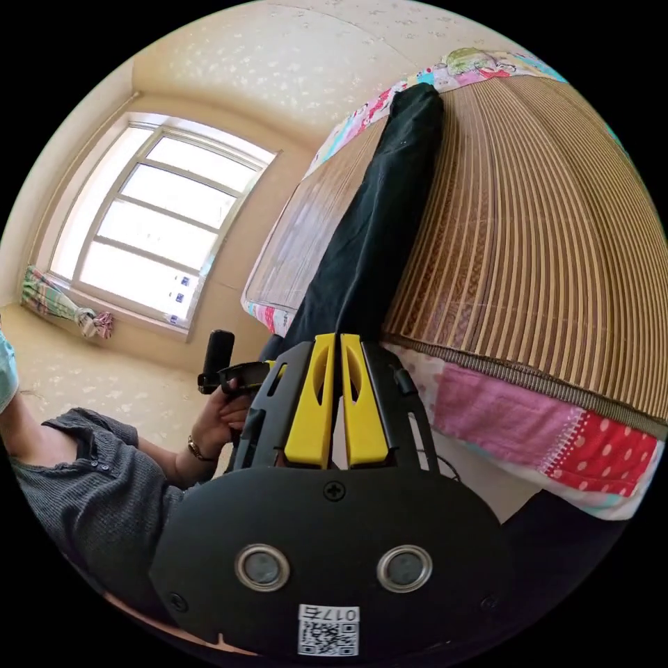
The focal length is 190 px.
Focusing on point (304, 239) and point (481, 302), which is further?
point (304, 239)

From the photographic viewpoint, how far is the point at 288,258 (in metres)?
0.582

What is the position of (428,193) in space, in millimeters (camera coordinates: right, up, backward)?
(131, 205, -204)

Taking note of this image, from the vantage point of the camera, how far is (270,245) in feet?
3.031

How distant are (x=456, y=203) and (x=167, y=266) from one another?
1902 mm

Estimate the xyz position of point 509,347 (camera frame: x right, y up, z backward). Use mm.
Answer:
(123, -4, -104)

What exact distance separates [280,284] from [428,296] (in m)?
0.463

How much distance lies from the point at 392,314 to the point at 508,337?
0.385ft

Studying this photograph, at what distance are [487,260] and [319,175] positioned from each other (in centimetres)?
90.1

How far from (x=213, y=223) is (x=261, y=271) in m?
1.067

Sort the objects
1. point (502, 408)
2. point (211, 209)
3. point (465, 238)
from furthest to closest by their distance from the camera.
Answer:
point (211, 209), point (465, 238), point (502, 408)

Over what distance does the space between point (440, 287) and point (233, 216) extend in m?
1.741

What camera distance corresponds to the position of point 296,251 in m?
0.539

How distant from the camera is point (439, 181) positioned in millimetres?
192

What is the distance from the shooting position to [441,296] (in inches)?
6.36

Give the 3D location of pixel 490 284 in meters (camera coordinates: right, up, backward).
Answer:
(0.128, 0.047, -0.125)

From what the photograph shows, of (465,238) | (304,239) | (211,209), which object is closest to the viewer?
(465,238)

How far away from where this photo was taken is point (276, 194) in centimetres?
134.9

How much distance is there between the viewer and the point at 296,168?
133.2 centimetres

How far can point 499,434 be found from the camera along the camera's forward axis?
10.2 centimetres

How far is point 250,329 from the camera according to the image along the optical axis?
5.264 ft

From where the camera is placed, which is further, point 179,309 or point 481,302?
point 179,309

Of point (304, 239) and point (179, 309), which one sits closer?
point (304, 239)
